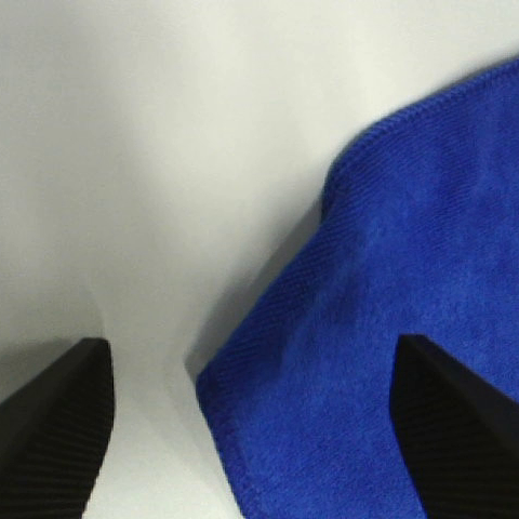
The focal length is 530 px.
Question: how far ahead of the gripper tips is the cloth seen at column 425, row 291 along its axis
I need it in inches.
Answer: 1.7 inches

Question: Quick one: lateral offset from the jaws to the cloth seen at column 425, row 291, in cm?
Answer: right 5.3 centimeters

